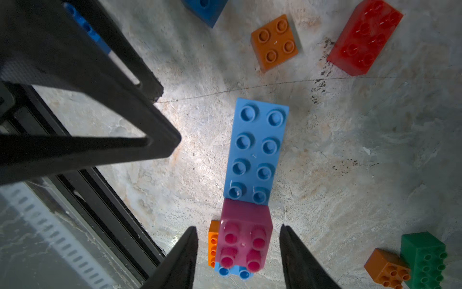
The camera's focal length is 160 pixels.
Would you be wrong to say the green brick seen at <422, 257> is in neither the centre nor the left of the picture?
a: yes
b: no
b: no
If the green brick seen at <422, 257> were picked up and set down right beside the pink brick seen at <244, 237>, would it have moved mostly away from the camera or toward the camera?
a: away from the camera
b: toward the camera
b: toward the camera
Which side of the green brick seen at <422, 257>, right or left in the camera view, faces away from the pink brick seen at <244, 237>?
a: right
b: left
a: right
